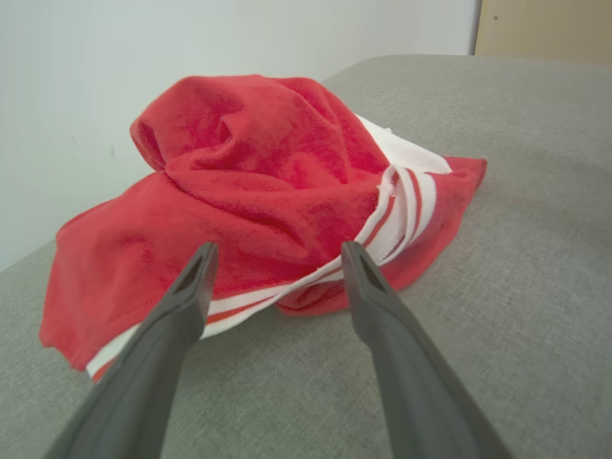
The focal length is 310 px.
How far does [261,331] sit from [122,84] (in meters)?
0.421

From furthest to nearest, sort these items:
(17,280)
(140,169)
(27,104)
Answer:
(140,169)
(27,104)
(17,280)

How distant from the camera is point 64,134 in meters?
0.369

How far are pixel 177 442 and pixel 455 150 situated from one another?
0.278 meters

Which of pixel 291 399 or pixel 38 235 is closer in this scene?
pixel 291 399

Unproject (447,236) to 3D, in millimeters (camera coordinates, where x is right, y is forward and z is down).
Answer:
(82, 188, 5)

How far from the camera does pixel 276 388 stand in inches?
5.18

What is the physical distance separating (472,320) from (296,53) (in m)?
0.594

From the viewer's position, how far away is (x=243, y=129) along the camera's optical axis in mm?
139

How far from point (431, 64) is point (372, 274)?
0.490 meters

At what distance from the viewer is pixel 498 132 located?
287 millimetres

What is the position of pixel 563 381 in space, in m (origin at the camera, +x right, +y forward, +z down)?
(0.110, 0.133, 0.065)

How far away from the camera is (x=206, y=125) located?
150 millimetres

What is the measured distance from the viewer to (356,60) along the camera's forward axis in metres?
0.726

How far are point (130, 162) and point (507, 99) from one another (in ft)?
1.598

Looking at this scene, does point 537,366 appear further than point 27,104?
No

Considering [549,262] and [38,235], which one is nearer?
[549,262]

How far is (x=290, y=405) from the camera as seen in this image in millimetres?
127

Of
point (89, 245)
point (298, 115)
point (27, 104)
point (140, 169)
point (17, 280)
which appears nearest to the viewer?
point (89, 245)

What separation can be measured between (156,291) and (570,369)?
0.183 meters

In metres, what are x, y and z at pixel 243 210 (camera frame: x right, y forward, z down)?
(-0.027, 0.132, -0.008)

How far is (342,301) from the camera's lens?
0.521 feet

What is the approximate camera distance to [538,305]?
0.524 feet
